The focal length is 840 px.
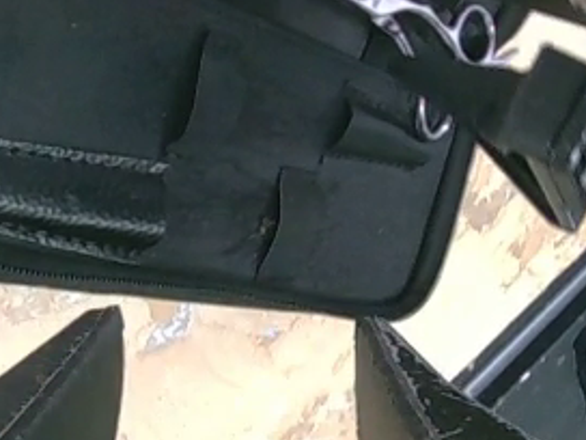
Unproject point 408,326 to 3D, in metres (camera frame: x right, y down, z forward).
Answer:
(0.052, 0.048, 0.384)

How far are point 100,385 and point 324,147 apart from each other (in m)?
0.18

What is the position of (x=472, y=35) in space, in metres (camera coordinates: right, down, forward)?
(0.070, -0.072, 0.328)

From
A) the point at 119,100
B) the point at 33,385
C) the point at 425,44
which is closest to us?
the point at 33,385

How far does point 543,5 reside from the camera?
0.26 metres

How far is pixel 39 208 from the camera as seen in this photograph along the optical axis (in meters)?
0.22

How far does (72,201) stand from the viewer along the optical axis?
22.7 centimetres

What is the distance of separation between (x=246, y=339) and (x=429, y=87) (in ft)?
0.40

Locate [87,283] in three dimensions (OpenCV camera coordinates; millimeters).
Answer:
(-58, 18, 238)

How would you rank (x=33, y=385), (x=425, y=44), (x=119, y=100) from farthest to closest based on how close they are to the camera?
(x=425, y=44)
(x=119, y=100)
(x=33, y=385)

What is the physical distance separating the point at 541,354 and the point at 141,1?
335 millimetres

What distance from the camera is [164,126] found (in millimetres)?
248

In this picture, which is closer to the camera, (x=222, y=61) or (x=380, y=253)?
(x=222, y=61)

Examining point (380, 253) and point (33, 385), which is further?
point (380, 253)

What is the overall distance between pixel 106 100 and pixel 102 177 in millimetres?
22

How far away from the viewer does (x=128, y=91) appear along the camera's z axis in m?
0.24

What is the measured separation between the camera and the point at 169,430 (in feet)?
1.00

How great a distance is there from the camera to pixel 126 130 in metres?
0.24

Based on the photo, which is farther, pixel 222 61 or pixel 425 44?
pixel 425 44

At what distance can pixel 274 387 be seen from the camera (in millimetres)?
335

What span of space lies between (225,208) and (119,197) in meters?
0.04

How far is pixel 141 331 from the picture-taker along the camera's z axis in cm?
28.0

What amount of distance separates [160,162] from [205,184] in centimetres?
1.9
